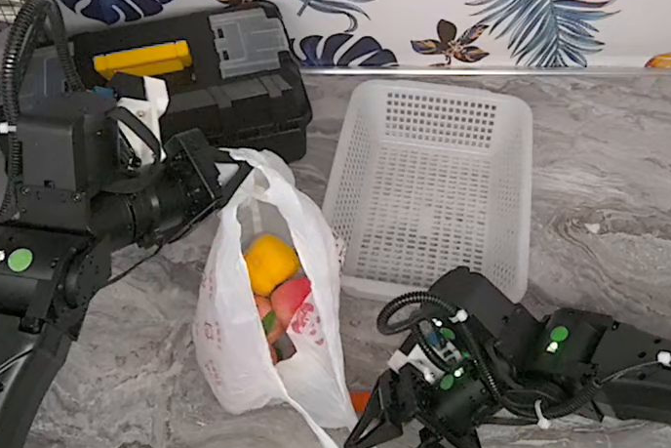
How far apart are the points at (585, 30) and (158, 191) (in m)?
0.863
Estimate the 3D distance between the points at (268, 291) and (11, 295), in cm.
43.7
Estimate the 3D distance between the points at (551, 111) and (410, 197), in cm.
30.0
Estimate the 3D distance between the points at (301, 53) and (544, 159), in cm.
44.9
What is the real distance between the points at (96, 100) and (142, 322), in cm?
50.7
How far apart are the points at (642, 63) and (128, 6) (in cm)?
87.6
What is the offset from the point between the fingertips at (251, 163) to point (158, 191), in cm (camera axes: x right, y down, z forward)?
-5.6, 2.1, -11.4
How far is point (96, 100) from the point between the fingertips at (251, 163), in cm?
19.2
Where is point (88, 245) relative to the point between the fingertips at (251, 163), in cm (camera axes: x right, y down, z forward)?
-7.8, 5.3, -20.5
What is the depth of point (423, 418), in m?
0.655
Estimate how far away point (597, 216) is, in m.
1.066
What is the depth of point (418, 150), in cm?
112.5
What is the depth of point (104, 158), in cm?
52.5
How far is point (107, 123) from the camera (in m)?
0.522
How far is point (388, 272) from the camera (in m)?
0.994
